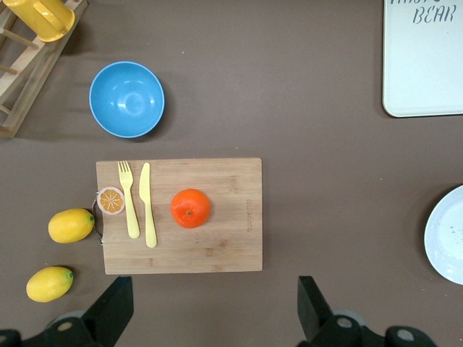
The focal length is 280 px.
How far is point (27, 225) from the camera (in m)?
0.58
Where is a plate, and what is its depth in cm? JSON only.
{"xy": [444, 227], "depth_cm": 58.8}
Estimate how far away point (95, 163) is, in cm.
56.6
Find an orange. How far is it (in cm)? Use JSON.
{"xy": [190, 206], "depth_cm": 51.5}
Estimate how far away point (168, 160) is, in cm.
55.8
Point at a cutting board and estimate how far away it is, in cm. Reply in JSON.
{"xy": [226, 245], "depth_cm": 57.9}
